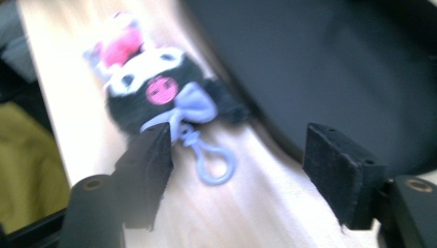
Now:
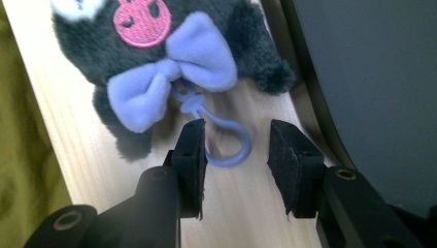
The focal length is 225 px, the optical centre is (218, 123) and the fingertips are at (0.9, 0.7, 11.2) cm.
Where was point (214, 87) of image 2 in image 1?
[204, 118]
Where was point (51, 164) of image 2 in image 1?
out of view
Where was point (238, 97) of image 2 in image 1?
[218, 136]
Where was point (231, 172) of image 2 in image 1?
[223, 189]
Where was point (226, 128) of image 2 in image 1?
[215, 153]
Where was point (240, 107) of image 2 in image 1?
[221, 141]
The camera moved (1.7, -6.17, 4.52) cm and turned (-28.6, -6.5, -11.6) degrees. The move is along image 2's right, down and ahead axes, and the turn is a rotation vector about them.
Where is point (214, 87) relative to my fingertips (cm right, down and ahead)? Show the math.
Match in image 1: (204, 118)
Lens distortion: small
With the camera's turn undone = (204, 118) rotated by (28.6, 6.5, 11.6) degrees = (244, -6)
Shift in y = -6 - 87 = -93 px
Pixels from centre = -6 - 123 = -129 px
Depth = (focal length * move down - pixels from centre * move ahead) / shift = (225 * (-6.17) - (-129) * 4.52) / (-93) = (-1388.25 - (-583.08)) / (-93) = -805.17 / (-93) = 8.7 cm
Right of the camera = (x - centre x) * depth / focal length = (214 - 218) * 8.7 / 225 = -0.2 cm
Down from the camera = (y - centre y) * depth / focal length = (87 - 123) * 8.7 / 225 = -1.4 cm
From the fingertips = (right, down, depth) - fingertips = (-0.2, -1.4, 8.7) - (0.9, 0.7, 11.2) = (-1.1, -2.1, -2.5) cm
Would closing now pinch that exact spot? no
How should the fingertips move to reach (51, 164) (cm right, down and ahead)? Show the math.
Match in image 1: out of view, so can't triangulate
Estimated depth ~ 20.5 cm
Right of the camera ~ -15.4 cm
Down from the camera ~ 3.8 cm
From the fingertips = (right, down, depth) - fingertips = (-15.4, 3.8, 20.5) - (0.9, 0.7, 11.2) = (-16.3, 3.1, 9.3) cm
Would closing now pinch that exact spot? no
